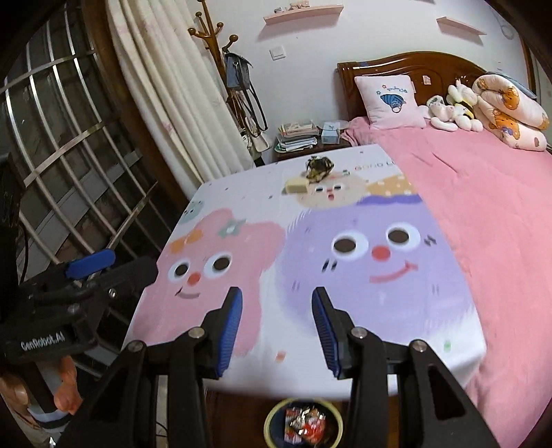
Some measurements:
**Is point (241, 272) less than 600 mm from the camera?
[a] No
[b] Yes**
b

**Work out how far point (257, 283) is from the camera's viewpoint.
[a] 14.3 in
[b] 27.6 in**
a

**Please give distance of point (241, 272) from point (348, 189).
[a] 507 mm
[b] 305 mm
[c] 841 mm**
b

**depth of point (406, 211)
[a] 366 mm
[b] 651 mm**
a

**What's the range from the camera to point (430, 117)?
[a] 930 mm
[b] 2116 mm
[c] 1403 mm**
a

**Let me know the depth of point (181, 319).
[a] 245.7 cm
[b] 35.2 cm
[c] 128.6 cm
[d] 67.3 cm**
b

